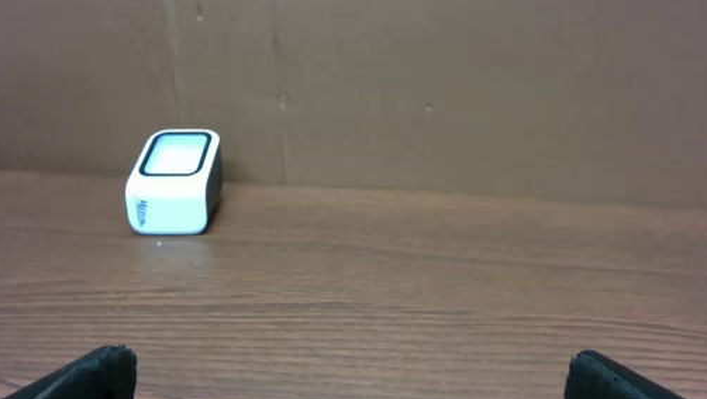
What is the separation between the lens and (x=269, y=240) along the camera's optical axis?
0.50m

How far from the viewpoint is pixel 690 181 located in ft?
1.85

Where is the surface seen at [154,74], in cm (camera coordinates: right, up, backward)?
(-26.9, 16.9, -61.5)

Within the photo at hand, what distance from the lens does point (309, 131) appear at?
61.4 cm

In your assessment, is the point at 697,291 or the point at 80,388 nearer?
the point at 80,388

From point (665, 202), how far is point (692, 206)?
32 millimetres

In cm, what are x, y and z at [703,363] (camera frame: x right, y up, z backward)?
(25.9, -12.1, -33.5)

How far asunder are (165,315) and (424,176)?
36.6cm

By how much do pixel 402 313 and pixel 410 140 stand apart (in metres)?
0.27

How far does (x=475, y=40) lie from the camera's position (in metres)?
0.54

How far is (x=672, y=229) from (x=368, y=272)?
36.3 centimetres

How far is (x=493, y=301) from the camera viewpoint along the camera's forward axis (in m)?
0.40

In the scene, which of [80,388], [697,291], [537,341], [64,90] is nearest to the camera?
[80,388]

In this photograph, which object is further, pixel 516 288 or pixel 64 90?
pixel 64 90

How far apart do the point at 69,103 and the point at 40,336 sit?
412mm

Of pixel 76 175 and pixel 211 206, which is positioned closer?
pixel 211 206

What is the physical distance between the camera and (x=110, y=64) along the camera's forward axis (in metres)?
0.62

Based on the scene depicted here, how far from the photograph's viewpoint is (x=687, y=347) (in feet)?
1.15

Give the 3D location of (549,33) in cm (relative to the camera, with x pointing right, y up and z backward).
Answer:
(22.4, 18.9, -52.2)

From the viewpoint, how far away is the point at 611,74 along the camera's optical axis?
0.53 m

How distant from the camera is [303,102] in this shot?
59.9 centimetres

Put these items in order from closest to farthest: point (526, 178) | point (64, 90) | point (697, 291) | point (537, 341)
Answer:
1. point (537, 341)
2. point (697, 291)
3. point (526, 178)
4. point (64, 90)

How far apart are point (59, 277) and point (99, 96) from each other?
12.18 inches
